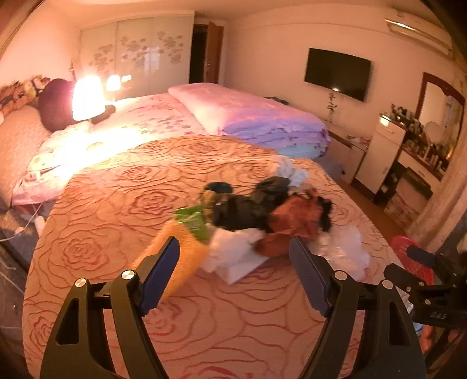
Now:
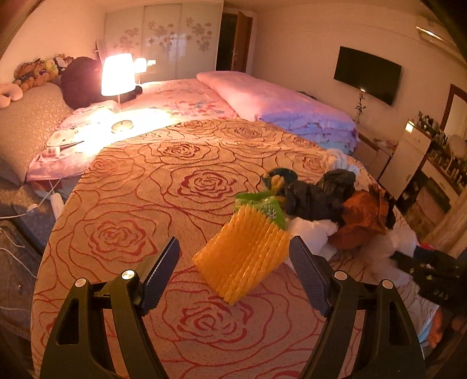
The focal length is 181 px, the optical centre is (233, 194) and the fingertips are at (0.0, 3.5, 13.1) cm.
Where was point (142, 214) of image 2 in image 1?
[100, 232]
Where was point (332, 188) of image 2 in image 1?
[262, 197]
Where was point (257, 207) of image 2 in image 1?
[183, 221]
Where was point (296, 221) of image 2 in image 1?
[216, 232]
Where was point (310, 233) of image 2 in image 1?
[229, 242]
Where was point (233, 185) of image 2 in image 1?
[174, 201]
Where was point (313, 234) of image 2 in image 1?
[232, 243]
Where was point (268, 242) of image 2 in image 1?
[187, 251]
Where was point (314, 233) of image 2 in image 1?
[233, 242]
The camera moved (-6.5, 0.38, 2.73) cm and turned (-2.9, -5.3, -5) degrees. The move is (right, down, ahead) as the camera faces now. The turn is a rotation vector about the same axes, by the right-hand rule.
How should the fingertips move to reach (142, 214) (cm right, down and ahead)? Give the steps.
In image 1: (100, 232)
Lens distortion: too large to triangulate
Depth by eye ≈ 18.7 cm
Right of the camera ≈ -10.4 cm
Down from the camera ≈ 2.3 cm
Offset = (right, down, depth) - fingertips = (-10.4, 2.3, 18.7) - (0.0, 3.5, 13.1) = (-10.4, -1.2, 5.6) cm
Is that point where the fingertips would close? no
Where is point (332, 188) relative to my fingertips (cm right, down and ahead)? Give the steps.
In image 1: (262, 197)
Lens distortion: too large to triangulate
Depth by eye ≈ 20.3 cm
Right of the camera ≈ 12.5 cm
Down from the camera ≈ -0.7 cm
Offset = (right, down, depth) - fingertips = (12.5, -0.7, 20.3) - (0.0, 3.5, 13.1) = (12.5, -4.2, 7.2) cm
Is that point where the fingertips would close? no
